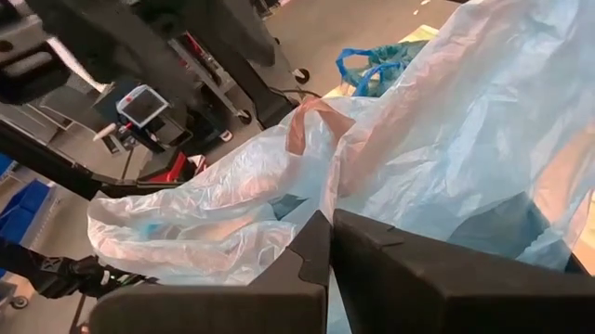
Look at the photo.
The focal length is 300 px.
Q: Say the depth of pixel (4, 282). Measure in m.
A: It's 2.85 metres away.
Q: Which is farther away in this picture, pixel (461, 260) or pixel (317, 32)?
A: Looks like pixel (317, 32).
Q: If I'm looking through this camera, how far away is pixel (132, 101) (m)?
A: About 2.20 metres.
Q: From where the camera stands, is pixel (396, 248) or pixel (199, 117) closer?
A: Pixel (396, 248), by the look of it.
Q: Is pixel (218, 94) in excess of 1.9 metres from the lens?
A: yes
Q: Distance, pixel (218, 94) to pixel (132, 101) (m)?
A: Approximately 0.64 metres.
